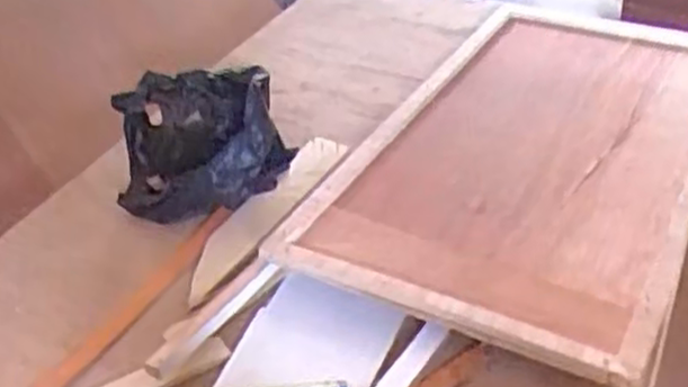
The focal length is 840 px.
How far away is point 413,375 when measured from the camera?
0.677 m

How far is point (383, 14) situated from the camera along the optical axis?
1098mm

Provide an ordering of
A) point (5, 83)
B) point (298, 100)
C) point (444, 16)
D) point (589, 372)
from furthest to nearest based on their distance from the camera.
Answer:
1. point (5, 83)
2. point (444, 16)
3. point (298, 100)
4. point (589, 372)

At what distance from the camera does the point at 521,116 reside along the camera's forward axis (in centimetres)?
89.4

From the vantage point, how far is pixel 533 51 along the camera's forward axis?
39.80 inches

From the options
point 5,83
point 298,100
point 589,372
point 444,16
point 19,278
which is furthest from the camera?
point 5,83

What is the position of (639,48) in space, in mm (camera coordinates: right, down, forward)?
(357, -175, 1019)

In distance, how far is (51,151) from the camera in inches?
53.26

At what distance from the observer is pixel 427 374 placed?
676 mm

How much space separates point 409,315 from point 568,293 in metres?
0.130

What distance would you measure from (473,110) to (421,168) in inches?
4.23

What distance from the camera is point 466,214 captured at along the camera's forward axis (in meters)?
0.774

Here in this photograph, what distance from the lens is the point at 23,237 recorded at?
815 millimetres

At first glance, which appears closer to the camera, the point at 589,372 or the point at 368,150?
the point at 589,372

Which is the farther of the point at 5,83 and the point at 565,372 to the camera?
the point at 5,83

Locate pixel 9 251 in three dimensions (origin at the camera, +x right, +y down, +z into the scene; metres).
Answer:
(-0.325, 0.056, 0.804)

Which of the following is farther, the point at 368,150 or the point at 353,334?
the point at 368,150

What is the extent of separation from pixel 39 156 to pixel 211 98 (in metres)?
0.599

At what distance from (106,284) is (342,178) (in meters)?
0.244

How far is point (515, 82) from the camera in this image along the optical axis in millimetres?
948

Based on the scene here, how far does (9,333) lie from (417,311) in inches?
14.34

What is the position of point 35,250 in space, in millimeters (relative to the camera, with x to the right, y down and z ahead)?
(-299, 55, 803)

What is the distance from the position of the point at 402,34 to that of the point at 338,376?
0.522m
